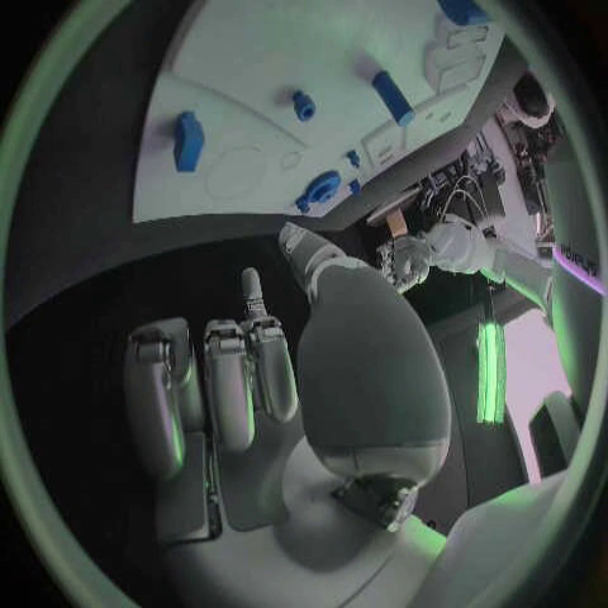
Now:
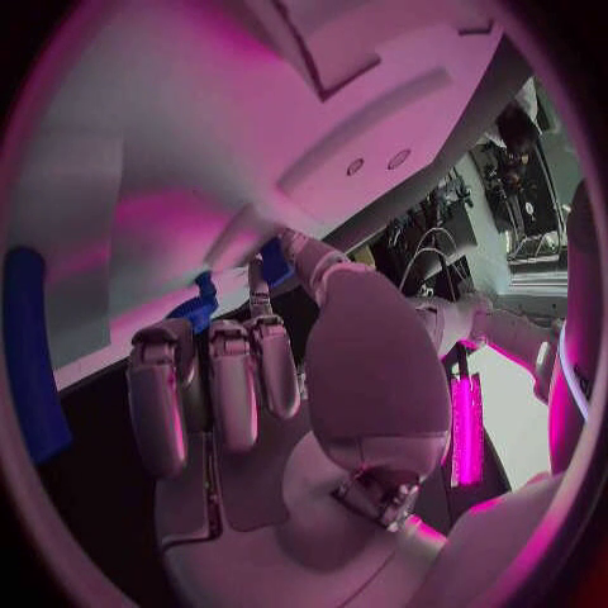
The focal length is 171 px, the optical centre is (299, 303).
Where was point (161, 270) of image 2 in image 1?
[354, 131]
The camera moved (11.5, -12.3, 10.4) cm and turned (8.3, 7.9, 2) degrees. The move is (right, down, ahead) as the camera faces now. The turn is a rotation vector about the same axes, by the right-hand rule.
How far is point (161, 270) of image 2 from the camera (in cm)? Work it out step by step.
Match in image 1: (354, 131)
Lens distortion: too large to triangulate
Estimated depth ≈ 8.0 cm
